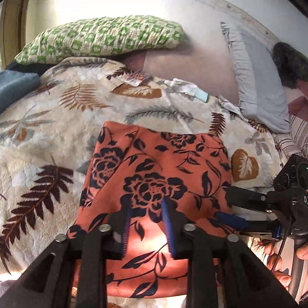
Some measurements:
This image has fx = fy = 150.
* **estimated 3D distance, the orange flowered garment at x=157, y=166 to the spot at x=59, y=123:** 23 cm.
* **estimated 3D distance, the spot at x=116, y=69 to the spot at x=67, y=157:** 40 cm.
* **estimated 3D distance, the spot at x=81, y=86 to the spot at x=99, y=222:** 40 cm.
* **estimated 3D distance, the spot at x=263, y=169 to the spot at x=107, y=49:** 67 cm.
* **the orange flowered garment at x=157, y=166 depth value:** 20 cm.
